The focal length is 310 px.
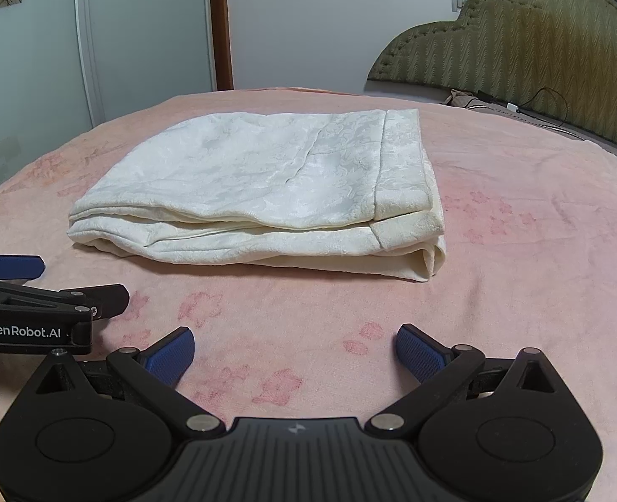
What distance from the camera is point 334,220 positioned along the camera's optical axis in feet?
0.59

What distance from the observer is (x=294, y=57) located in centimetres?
136.6

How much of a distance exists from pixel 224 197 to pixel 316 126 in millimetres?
158

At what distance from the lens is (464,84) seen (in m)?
1.14

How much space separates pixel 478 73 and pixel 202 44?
4.348ft

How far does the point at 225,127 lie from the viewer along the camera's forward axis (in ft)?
1.06

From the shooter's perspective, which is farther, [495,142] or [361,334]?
[495,142]

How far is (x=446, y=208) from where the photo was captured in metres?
0.24

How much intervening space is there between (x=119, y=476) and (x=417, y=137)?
0.898 feet

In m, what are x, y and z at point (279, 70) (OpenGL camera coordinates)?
(-0.144, 0.933, -1.428)

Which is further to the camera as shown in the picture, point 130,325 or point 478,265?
point 478,265

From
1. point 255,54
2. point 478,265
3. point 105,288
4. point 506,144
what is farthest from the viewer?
point 255,54

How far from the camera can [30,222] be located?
0.26 metres

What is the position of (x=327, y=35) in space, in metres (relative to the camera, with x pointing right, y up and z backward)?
(0.098, 1.035, -1.250)

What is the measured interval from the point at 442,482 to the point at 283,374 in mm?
102

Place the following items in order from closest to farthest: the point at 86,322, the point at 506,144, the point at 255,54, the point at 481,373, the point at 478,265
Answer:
the point at 481,373
the point at 86,322
the point at 478,265
the point at 506,144
the point at 255,54

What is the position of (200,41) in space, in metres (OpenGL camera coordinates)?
(-0.531, 1.061, -1.257)

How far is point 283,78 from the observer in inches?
57.00

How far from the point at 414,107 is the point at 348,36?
965 millimetres

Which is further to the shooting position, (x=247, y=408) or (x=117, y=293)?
(x=117, y=293)

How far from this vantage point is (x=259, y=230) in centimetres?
18.7

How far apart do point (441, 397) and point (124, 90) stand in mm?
1316

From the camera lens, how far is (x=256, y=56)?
4.605 feet
